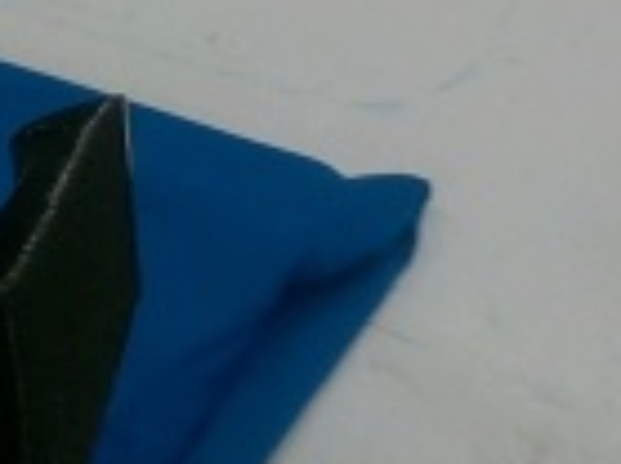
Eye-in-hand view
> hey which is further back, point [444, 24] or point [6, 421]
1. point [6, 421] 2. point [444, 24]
2. point [444, 24]
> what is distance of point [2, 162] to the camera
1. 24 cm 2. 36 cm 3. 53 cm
1. 24 cm
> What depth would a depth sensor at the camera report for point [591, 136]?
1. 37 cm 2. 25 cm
2. 25 cm
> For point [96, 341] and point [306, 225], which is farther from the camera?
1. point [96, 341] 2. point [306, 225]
2. point [306, 225]
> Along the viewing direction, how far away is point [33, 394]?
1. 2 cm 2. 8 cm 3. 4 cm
2. 8 cm
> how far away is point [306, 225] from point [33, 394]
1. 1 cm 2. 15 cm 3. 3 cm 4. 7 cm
2. 15 cm
